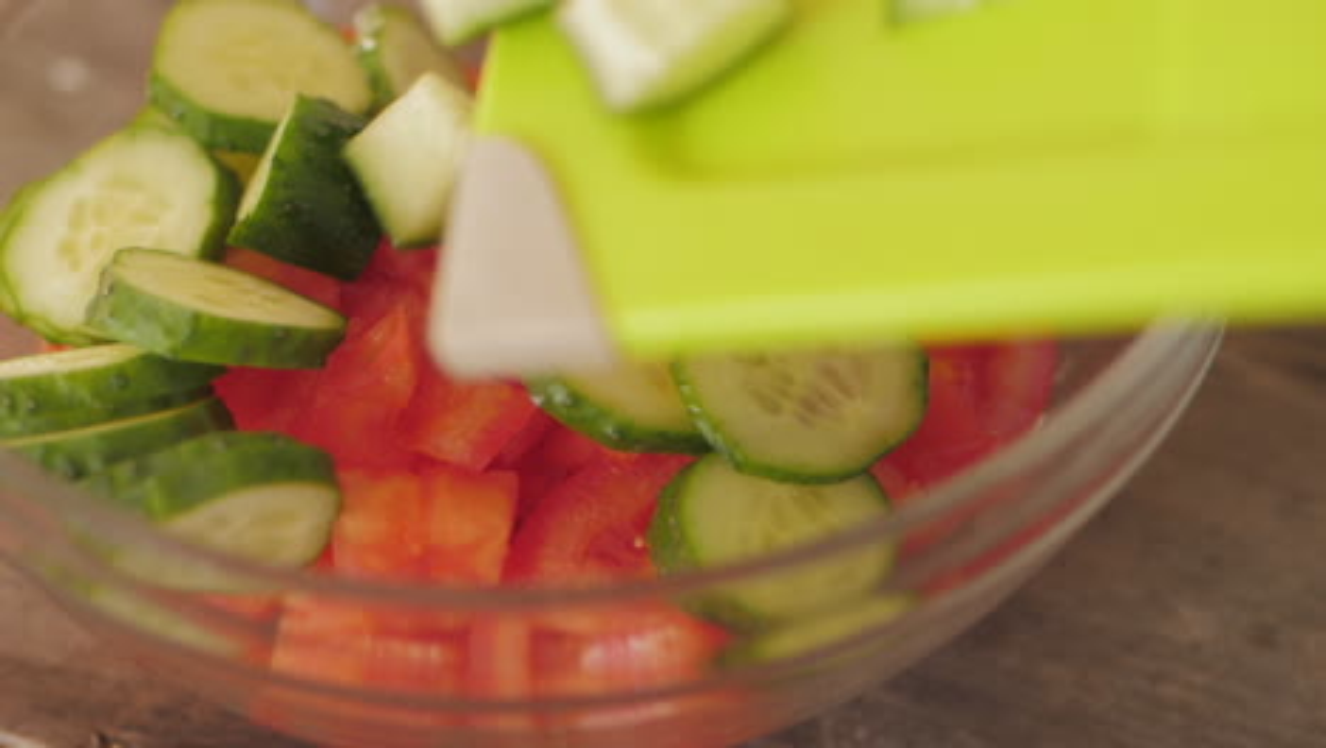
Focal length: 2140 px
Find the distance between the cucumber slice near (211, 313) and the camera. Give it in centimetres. About 35.0 cm.
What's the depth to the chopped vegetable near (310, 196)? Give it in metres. About 0.381 m.
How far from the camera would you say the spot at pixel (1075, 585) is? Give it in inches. About 15.7 in.
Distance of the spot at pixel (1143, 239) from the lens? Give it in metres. About 0.294 m.
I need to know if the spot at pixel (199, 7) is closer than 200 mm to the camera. No.
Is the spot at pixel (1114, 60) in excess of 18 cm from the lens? Yes.
